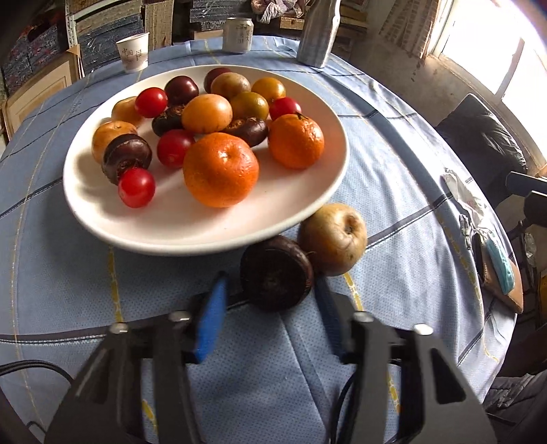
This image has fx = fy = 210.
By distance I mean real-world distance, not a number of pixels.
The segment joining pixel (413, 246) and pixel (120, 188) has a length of 0.238 meters.
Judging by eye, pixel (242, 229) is 0.121 meters from the camera.
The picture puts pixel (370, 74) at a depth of 1.189 meters.
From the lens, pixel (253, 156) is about 0.123 meters away.
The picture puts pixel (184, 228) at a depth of 0.123 meters.
